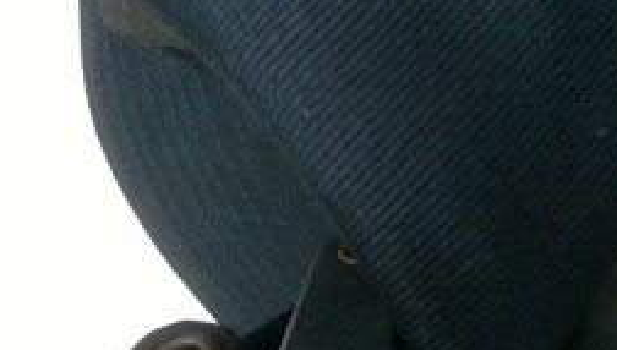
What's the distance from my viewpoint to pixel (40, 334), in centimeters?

25.3

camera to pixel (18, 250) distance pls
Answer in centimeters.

25.2

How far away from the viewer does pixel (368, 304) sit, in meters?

0.072

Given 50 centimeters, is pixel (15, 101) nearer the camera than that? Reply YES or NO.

YES

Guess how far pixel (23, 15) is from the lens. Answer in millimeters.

242

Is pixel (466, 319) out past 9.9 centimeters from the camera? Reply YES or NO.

NO

